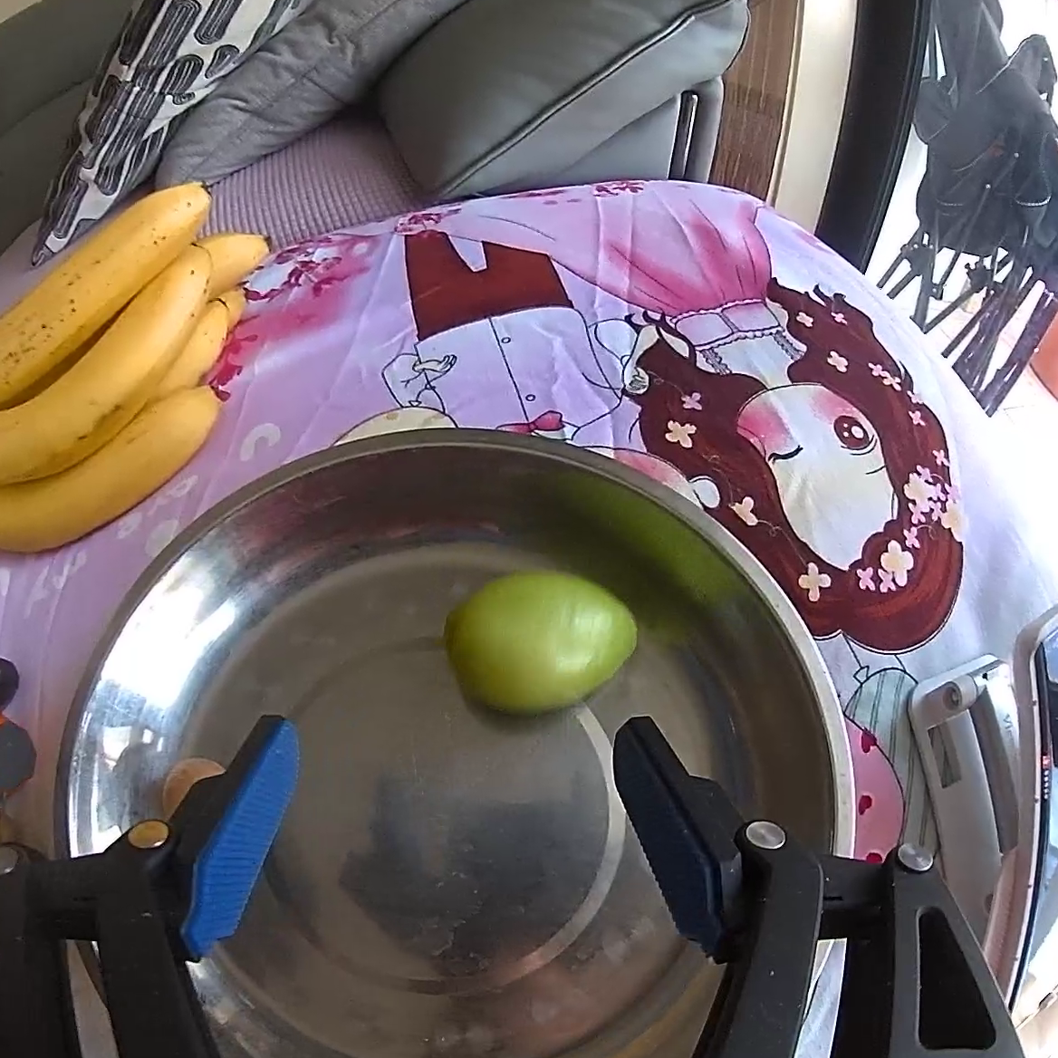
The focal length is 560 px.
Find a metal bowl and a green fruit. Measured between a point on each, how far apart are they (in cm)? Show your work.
Metal bowl: at (457, 931), depth ≈ 14.1 cm
Green fruit: at (538, 640), depth ≈ 14.4 cm
Gap across the image ≈ 9.1 cm
Depth gap = 14.4 - 14.1 = 0.3 cm
Distance = √(gap across the image² + depth gap²) = √(9.1² + 0.3²) = 9.1 cm
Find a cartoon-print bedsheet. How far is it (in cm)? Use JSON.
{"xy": [658, 326], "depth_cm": 23.9}
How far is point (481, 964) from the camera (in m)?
0.135
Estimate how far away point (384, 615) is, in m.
0.189
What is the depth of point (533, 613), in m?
0.147
